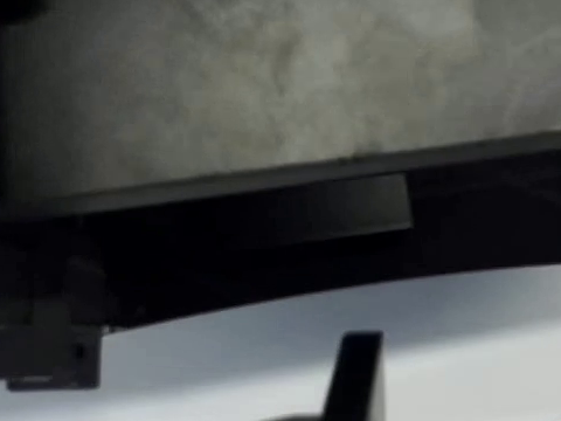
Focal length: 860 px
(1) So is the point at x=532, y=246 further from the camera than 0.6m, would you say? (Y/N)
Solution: Y
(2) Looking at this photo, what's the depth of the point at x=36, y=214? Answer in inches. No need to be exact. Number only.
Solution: 7
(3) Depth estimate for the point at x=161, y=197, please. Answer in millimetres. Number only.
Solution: 168
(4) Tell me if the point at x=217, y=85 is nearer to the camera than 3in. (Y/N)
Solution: N
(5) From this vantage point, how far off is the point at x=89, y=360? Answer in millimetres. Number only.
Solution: 215
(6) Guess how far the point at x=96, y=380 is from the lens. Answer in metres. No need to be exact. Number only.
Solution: 0.23
